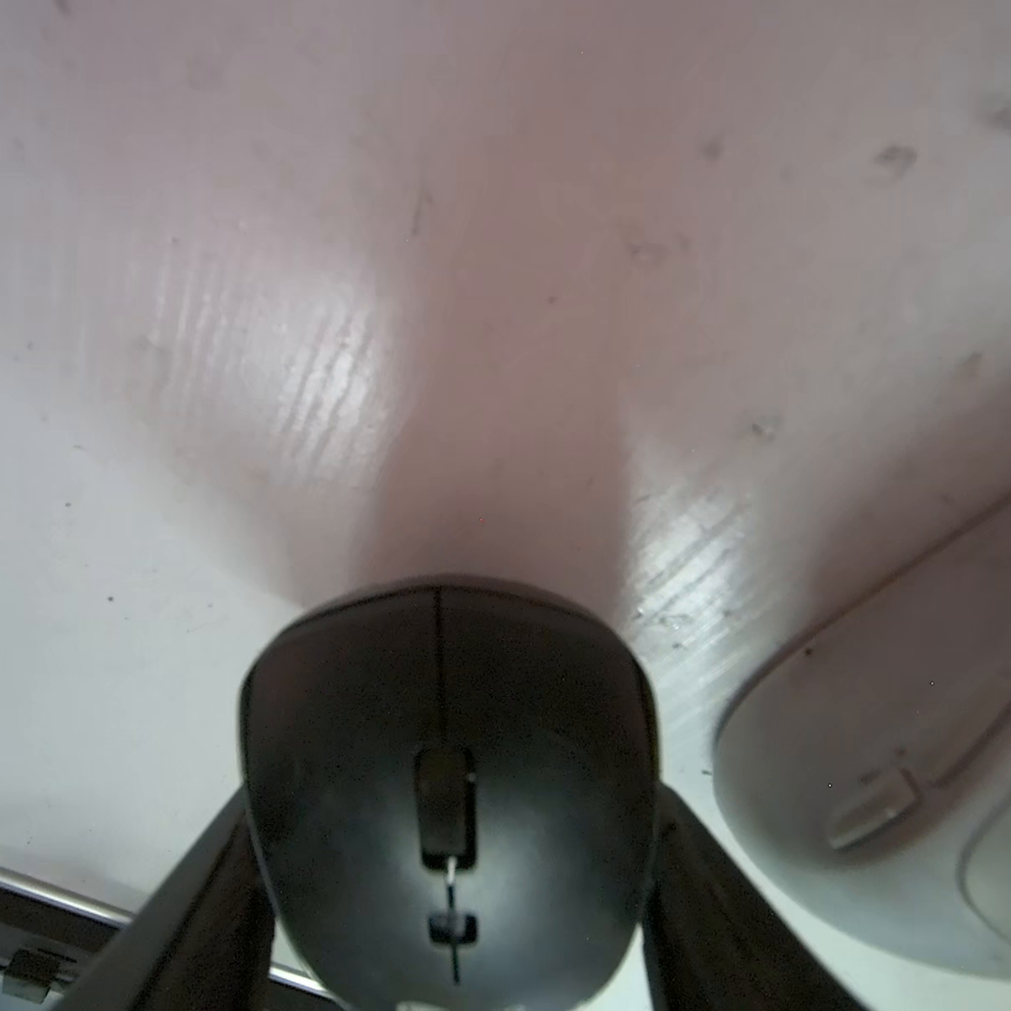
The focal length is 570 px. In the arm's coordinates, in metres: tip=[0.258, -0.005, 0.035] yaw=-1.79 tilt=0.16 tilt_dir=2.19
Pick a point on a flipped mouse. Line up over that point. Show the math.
Flipped mouse: at (447, 735)
Going straight down, the gripper lands at: (459, 816)
Error right in the picture: about -0.001 m
Error up in the picture: about 0.031 m
Picture right, in the arm's axes = (cos(yaw), sin(yaw)) = (cos(-1.79), sin(-1.79)) = (-0.217, -0.976)
Picture up, in the arm's axes = (-sin(yaw), cos(yaw)) = (0.976, -0.217)
Move = error right * picture right + error up * picture up = -0.001 * (-0.217, -0.976) + 0.031 * (0.976, -0.217) = (0.030, -0.006) m
Goal = tip + move = (0.258, -0.005) + (0.030, -0.006) = (0.288, -0.011) m
Distance to move = sqrt(0.030^2 + (-0.006)^2) = 0.031 m
Lined up before moving (within 0.02 m)? 0.031 >= 0.02, so no
